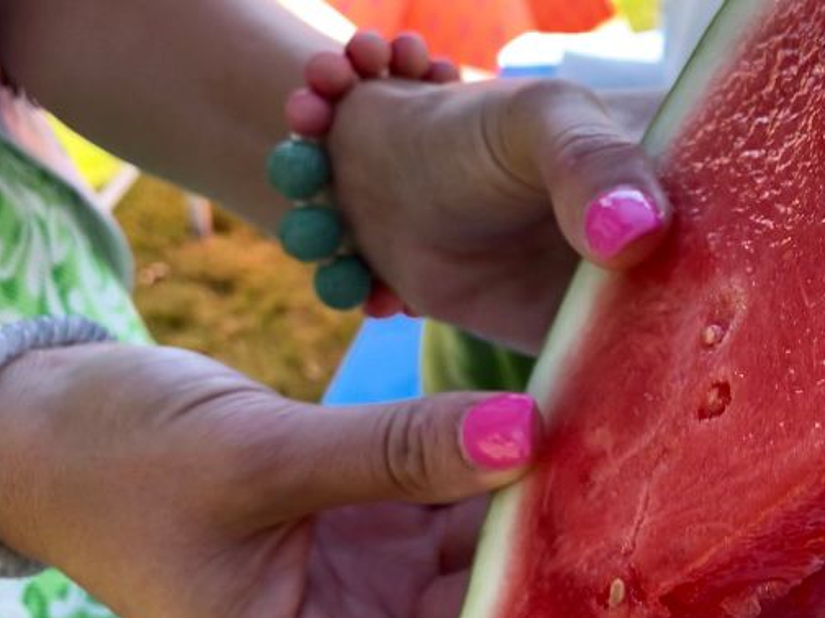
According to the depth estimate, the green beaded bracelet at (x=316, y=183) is 0.504 meters from the camera.
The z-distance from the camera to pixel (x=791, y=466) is 0.323 meters.
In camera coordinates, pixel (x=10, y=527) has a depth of 0.411 meters.
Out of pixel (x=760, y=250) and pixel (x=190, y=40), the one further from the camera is pixel (x=190, y=40).
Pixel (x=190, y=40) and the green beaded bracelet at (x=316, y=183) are 0.062 meters apart.
